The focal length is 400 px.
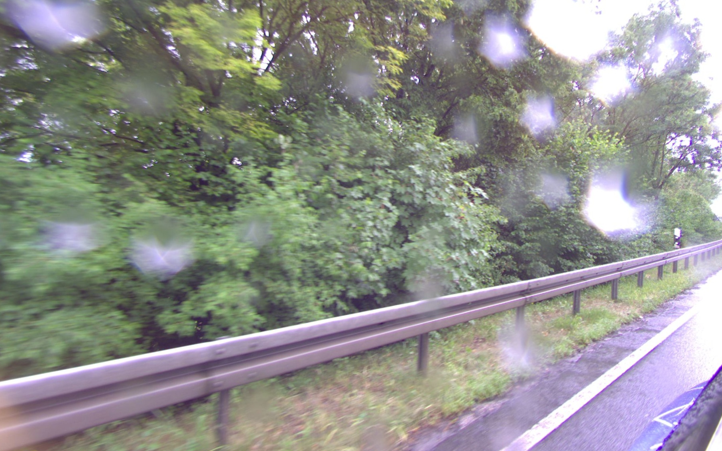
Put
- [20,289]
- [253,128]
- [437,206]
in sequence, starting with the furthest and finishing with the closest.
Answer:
[253,128] > [437,206] > [20,289]

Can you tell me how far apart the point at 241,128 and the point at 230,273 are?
3.97 meters

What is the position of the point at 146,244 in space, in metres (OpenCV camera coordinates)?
(-1.83, 0.15, 3.33)

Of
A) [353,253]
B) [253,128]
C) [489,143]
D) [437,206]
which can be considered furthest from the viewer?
[489,143]

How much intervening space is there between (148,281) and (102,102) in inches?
96.2

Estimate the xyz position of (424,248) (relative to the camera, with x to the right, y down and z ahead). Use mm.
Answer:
(742, 251, 4655)

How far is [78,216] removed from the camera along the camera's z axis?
11.7 ft

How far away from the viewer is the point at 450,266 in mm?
5839

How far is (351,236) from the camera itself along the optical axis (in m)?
4.53

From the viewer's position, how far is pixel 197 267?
3732mm

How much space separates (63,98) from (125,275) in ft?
8.43

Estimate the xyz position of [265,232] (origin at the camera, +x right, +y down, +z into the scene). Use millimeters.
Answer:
(-841, 63, 3450)

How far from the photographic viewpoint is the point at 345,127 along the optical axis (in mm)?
4633

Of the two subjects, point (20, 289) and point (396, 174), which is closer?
point (20, 289)

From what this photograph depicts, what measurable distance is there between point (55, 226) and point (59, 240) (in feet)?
0.36

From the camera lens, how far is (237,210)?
134 inches

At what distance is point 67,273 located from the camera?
2.73m

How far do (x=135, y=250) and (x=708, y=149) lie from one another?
35.5 meters

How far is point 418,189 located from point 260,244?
311 cm

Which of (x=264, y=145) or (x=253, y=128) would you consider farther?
(x=253, y=128)

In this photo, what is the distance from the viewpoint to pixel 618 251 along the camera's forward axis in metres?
10.6

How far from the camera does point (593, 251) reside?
10097 mm
